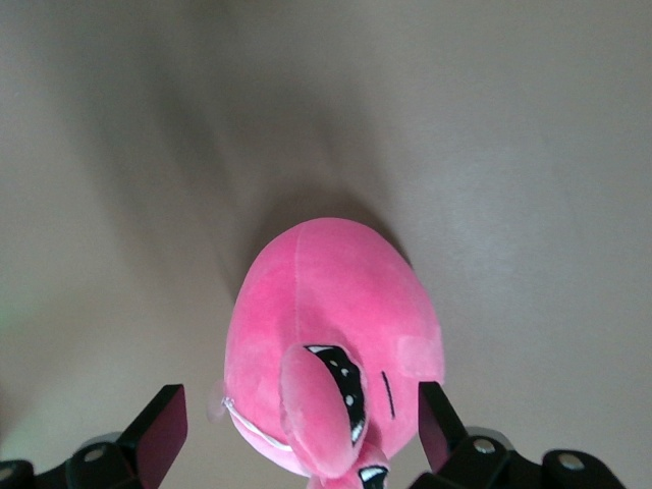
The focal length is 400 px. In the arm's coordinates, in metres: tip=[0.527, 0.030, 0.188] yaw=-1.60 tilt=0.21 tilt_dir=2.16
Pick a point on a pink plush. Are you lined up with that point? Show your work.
Pink plush: pixel (333, 341)
Where the gripper would land: (318, 347)
Offset right in the image ≈ 0.004 m
Offset up in the image ≈ -0.008 m
Image right, in the arm's axes = (cos(yaw), sin(yaw)) = (cos(-1.60), sin(-1.60)) = (-0.029, -1.000)
Image up, in the arm's axes = (-sin(yaw), cos(yaw)) = (1.000, -0.029)
Move = offset right × image right + offset up × image up = 0.004 × (-0.029, -1.000) + (-0.008) × (1.000, -0.029) = (-0.008, -0.004) m
Goal = tip + move = (0.527, 0.030) + (-0.008, -0.004) = (0.519, 0.026) m
Length of the move = √((-0.008)² + (-0.004)²) = 0.009 m
Lined up (within 0.02 m)? 0.009 < 0.02, so yes
